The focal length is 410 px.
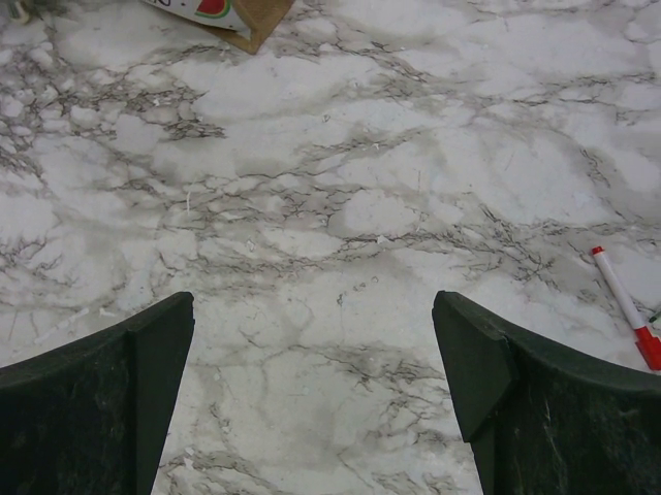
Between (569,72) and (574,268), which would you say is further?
(569,72)

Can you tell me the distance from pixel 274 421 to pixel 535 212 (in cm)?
29.4

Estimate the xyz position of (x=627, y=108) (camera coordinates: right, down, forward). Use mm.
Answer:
(267, -127, 363)

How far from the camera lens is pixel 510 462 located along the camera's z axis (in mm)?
90

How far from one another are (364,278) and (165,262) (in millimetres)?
193

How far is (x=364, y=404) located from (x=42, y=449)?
30.4 cm

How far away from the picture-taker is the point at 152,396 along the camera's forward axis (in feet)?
0.369

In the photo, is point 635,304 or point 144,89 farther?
point 144,89

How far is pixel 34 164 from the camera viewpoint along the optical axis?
433 mm

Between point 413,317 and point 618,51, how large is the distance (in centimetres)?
31.4

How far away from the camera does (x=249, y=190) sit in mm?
396

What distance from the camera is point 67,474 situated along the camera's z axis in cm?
7.6

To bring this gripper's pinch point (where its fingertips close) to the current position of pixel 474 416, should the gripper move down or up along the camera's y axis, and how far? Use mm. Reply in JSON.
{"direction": "down", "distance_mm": 28}

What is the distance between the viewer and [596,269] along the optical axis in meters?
0.342

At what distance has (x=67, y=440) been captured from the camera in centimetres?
7.6

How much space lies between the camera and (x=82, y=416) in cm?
8.0

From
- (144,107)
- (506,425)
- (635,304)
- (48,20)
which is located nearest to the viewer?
(506,425)

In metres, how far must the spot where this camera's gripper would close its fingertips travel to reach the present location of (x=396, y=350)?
0.222

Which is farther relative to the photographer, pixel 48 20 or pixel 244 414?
pixel 48 20

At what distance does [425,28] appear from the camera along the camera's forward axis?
40.4 centimetres

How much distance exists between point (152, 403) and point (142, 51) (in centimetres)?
45.0

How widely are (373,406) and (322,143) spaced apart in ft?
0.807

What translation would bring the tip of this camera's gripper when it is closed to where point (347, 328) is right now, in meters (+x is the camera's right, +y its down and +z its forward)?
(0.020, 0.052, 0.210)

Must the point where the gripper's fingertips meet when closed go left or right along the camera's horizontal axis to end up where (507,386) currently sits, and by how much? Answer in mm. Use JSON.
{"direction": "right", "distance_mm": 46}

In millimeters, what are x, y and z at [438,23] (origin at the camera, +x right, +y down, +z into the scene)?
(106, -227, 403)

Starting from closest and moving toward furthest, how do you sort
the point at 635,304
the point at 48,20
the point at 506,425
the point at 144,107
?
the point at 506,425, the point at 635,304, the point at 144,107, the point at 48,20

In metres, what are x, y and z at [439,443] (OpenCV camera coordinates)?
(0.088, 0.161, 0.333)
